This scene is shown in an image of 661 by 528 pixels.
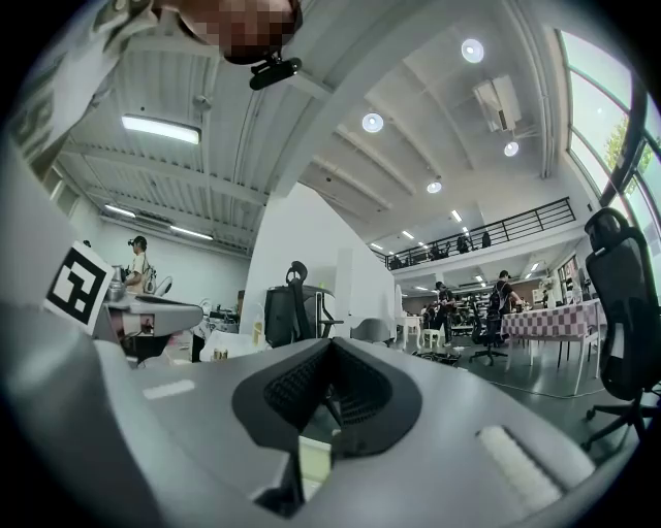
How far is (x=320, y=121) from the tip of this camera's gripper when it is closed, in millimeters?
1617

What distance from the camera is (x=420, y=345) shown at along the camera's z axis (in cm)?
316.3

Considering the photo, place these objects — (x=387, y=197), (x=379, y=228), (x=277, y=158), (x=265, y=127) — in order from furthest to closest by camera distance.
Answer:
(x=379, y=228), (x=387, y=197), (x=277, y=158), (x=265, y=127)

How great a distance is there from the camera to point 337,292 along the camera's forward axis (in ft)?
8.068

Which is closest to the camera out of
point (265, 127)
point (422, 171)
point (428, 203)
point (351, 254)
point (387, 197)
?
point (265, 127)

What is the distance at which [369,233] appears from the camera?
844.4 cm

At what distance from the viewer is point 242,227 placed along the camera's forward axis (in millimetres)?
3587

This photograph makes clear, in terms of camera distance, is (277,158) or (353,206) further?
(353,206)

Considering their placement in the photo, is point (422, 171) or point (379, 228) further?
point (379, 228)

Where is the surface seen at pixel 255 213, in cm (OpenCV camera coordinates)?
(-163.1, -99.4, 301.7)

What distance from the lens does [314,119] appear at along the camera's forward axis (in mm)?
1075

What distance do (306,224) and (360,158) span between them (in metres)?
4.200

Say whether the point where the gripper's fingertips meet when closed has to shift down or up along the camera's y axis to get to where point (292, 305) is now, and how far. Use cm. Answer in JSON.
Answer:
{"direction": "down", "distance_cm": 37.5}

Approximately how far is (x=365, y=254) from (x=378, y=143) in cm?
397.6

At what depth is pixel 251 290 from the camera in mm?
1680

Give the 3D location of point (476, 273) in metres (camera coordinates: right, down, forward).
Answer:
(5.862, 0.531, 4.969)

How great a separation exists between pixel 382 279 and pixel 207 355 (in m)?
4.236

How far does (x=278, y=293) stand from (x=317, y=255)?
1373 mm

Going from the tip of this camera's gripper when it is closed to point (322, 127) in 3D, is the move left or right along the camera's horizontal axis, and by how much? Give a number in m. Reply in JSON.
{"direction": "left", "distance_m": 0.083}

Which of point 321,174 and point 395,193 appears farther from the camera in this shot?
point 395,193

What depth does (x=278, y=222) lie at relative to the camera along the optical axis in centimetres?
208.5

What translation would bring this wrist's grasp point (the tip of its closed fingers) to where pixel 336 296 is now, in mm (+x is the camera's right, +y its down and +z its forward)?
(63, 518, 2327)

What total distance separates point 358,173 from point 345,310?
222.46 inches

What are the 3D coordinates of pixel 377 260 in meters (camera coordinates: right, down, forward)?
(1.303, -0.012, 4.404)

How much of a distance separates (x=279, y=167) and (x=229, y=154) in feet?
2.357

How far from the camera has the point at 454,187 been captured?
16.353 feet

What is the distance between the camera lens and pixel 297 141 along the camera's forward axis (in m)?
1.369
